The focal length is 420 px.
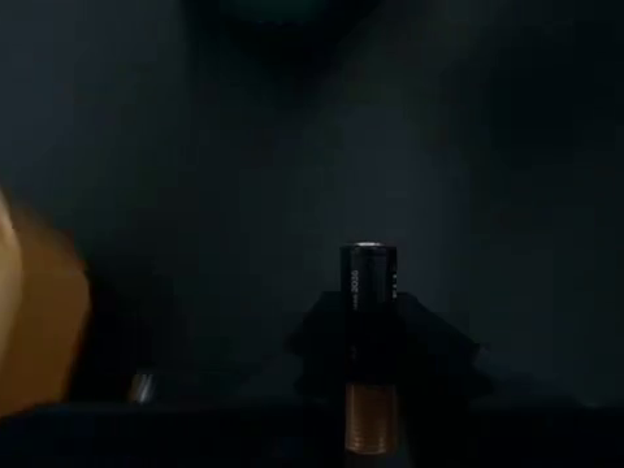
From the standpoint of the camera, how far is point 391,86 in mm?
185

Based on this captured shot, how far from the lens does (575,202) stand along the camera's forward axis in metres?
0.168

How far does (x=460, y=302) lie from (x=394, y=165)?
0.061m

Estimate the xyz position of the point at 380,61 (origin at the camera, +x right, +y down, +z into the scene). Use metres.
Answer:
(0.031, -0.077, 0.188)

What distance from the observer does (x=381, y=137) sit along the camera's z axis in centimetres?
17.9

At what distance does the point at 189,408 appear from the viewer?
3.5cm

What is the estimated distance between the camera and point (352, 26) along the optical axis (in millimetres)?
194

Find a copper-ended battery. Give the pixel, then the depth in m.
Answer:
(365, 278), 0.101 m

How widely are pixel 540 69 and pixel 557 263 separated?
89 millimetres

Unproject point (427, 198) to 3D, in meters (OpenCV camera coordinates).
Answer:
(0.047, -0.015, 0.171)

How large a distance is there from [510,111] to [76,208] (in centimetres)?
18.8

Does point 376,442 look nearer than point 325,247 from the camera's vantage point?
Yes

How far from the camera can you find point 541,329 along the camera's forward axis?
156mm

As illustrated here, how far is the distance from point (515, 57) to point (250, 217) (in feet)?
0.456

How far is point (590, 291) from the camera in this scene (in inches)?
6.25

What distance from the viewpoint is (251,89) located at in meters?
0.187

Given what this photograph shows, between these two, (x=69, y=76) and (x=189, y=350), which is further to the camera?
(x=69, y=76)

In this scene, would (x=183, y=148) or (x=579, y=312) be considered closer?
(x=579, y=312)
